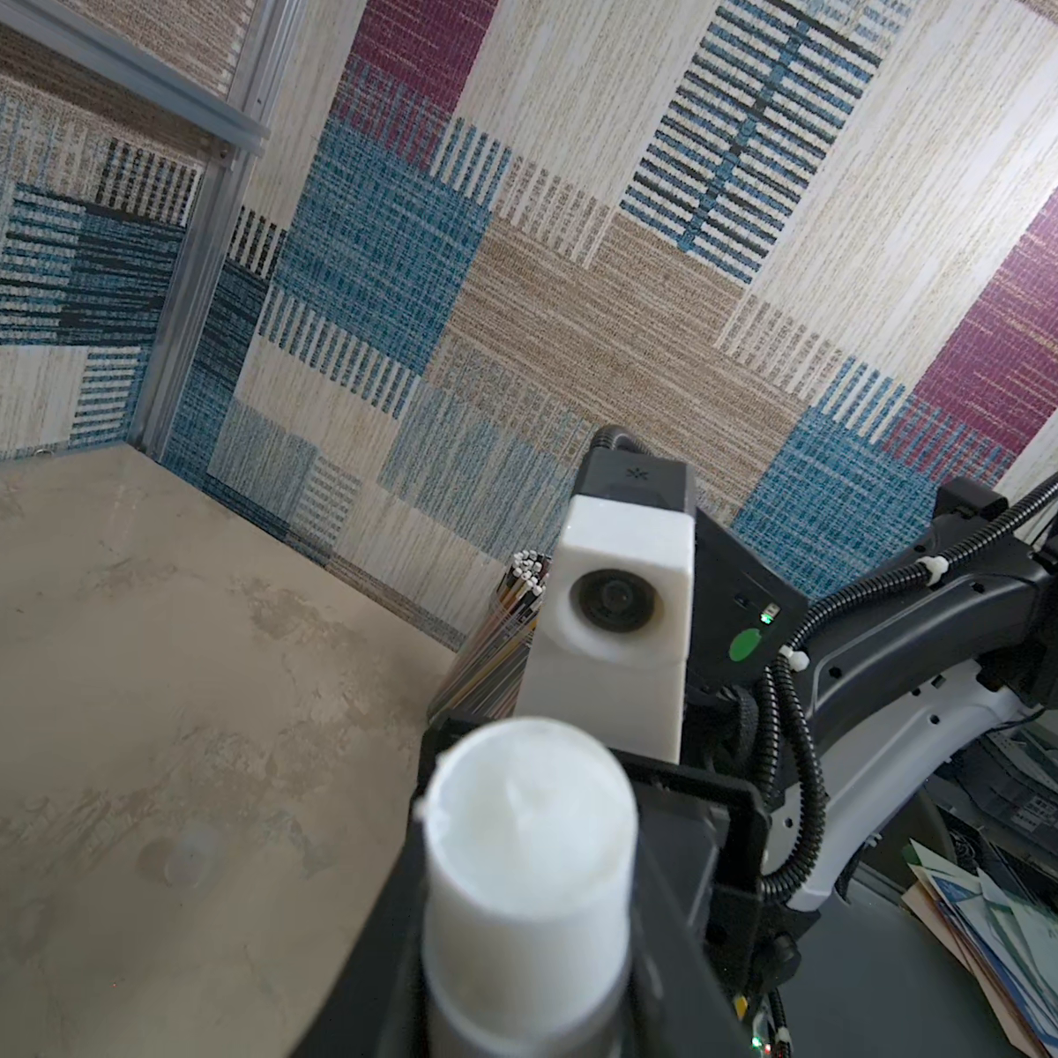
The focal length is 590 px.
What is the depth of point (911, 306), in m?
0.605
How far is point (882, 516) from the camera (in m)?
0.661
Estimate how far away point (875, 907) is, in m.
0.709
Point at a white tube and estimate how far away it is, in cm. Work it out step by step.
Position in the image: (528, 809)
Endpoints: (429, 886), (629, 886)
Size in pixels = 629 - 429 = 200 px
Physical size ~ 2.1 cm
Depth = focal length * physical size / size in pixels = 590 * 2.1 / 200 = 6.2 cm
